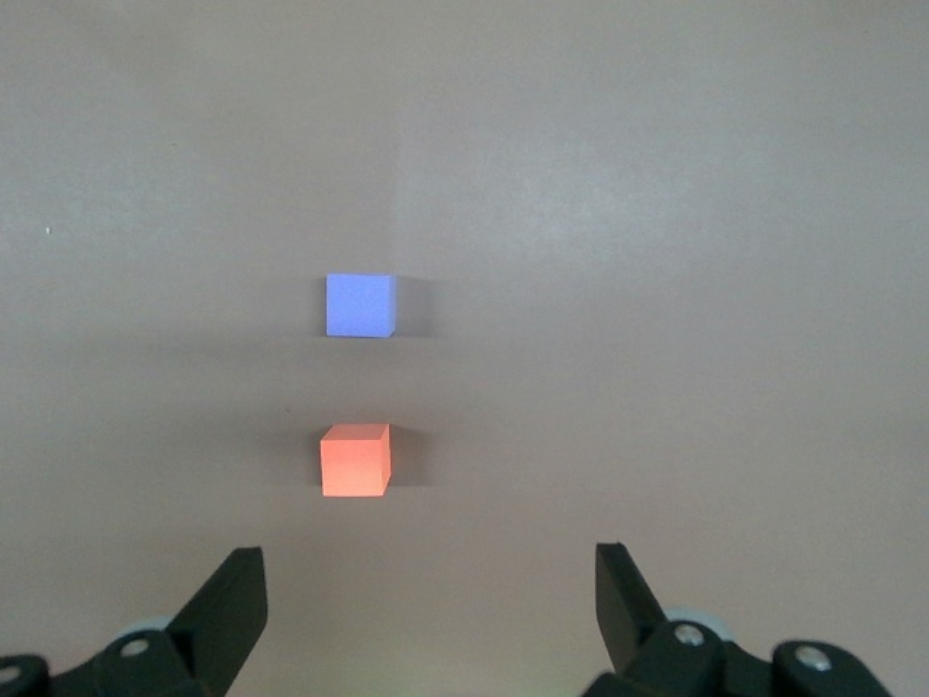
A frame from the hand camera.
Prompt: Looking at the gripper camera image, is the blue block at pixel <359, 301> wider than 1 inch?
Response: Yes

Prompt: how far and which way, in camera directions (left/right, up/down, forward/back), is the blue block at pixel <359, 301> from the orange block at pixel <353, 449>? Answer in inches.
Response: 0.4 inches right, 5.8 inches up, 1.0 inches back

